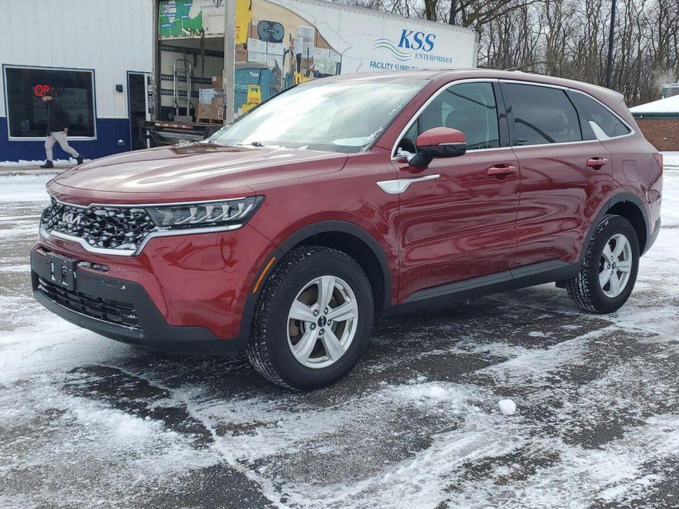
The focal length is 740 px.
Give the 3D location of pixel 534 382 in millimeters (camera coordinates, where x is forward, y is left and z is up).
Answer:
(4177, -1103, -725)

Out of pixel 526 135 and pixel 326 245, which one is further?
pixel 526 135

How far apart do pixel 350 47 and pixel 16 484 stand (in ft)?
41.8

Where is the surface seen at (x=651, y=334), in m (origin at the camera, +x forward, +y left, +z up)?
(5.17, -2.19, -0.56)

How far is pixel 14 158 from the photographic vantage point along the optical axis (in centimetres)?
1804

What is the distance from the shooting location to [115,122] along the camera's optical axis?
19355 mm

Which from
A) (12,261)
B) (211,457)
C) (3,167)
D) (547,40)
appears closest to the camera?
(211,457)

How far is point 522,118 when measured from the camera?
16.6 ft

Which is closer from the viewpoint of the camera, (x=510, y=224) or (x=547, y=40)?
(x=510, y=224)

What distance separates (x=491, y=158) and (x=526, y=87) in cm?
82

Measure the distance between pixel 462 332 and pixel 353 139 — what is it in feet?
5.50

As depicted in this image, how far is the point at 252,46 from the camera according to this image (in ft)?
41.6

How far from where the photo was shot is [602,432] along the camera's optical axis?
11.6 ft

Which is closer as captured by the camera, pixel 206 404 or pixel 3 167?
pixel 206 404

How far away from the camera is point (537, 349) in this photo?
4.81m

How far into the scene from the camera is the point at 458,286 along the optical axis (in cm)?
460

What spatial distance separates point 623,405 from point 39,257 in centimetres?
321

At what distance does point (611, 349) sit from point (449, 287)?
1208 millimetres

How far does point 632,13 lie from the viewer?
55338mm

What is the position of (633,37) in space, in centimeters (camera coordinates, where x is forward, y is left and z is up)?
(5530, -2192, 1622)

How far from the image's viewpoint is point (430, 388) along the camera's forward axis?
4.05 metres

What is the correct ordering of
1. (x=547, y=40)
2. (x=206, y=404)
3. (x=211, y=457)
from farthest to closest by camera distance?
(x=547, y=40)
(x=206, y=404)
(x=211, y=457)

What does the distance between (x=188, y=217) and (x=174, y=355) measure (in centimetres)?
139
